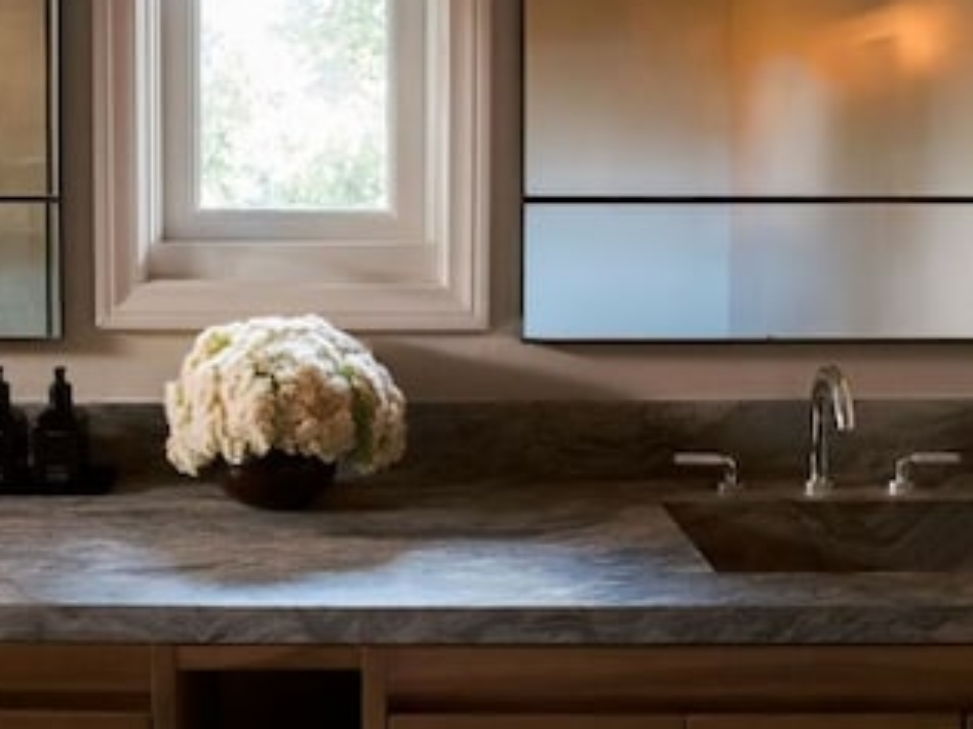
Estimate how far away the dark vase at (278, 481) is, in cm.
172.3
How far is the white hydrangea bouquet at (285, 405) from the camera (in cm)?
171.5
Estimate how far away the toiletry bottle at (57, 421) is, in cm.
185.0
